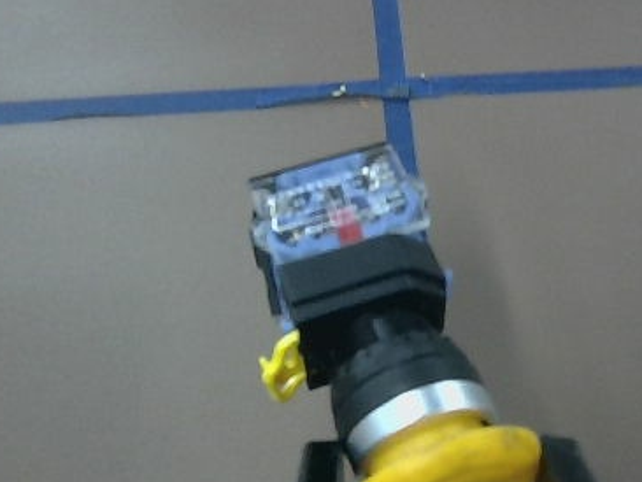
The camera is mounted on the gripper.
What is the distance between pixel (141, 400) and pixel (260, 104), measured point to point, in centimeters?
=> 11.4 cm
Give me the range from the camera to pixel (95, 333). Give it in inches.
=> 9.8 in
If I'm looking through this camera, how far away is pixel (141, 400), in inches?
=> 9.3 in
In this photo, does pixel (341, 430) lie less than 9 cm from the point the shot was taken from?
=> no
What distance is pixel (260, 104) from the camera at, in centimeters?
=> 29.3 cm
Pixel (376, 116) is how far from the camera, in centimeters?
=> 29.0 cm
